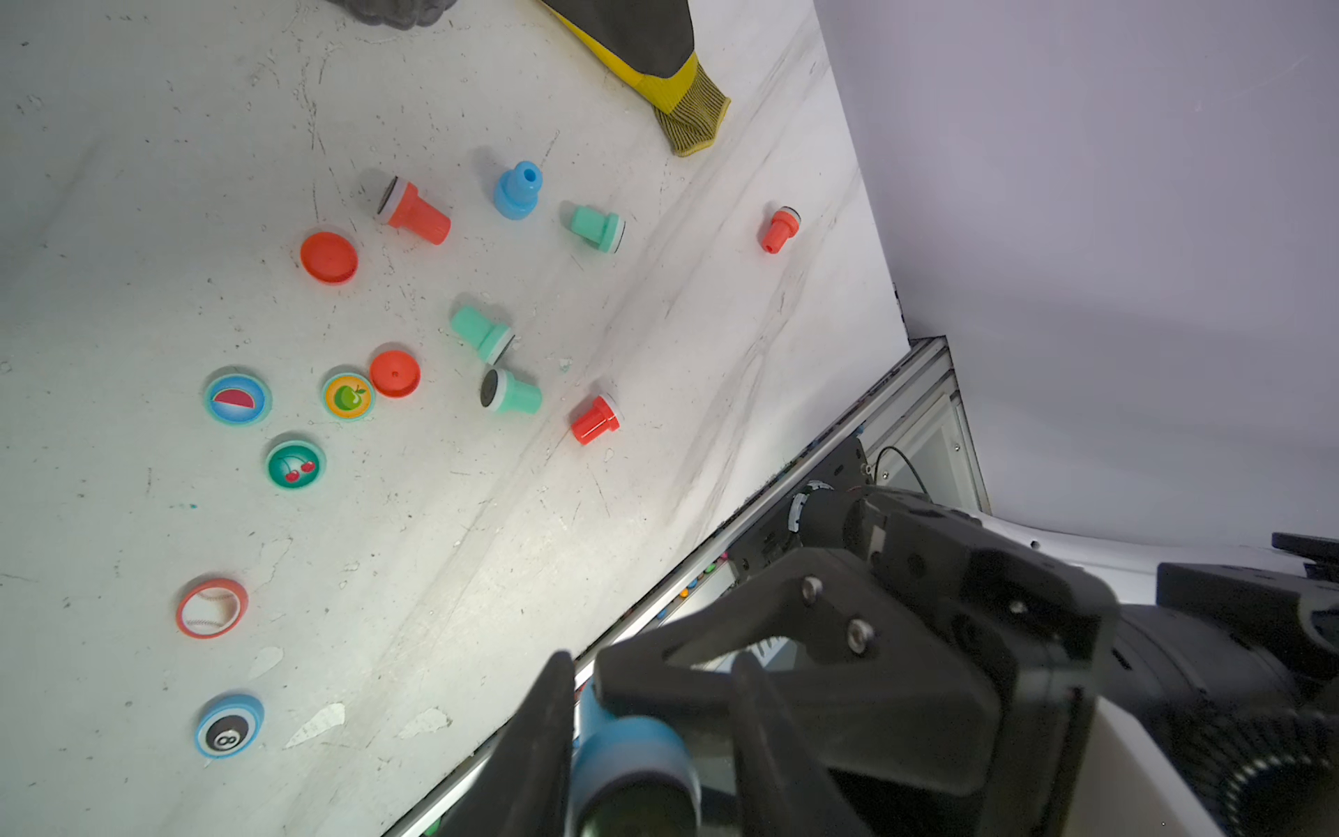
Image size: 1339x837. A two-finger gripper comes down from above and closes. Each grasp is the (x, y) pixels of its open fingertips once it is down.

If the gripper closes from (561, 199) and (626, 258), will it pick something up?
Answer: Yes

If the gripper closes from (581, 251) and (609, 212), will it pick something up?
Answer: Yes

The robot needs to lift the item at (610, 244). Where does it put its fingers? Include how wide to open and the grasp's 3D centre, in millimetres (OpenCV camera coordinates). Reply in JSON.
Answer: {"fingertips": [[581, 255], [607, 208]], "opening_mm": 42, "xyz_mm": [-47, -124, 345]}

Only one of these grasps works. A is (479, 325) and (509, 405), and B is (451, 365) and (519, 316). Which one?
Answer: B

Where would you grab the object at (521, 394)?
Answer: [[457, 386], [528, 347]]

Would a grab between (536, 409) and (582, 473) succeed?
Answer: No

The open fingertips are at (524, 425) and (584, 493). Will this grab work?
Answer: No

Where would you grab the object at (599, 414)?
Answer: [[566, 460], [615, 389]]

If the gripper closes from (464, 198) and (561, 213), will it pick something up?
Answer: Yes

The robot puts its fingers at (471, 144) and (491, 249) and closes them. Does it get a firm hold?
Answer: No

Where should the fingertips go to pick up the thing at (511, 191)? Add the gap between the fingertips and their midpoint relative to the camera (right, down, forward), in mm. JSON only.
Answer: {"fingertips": [[482, 169], [543, 225]], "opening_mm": 47, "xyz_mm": [-96, -133, 311]}

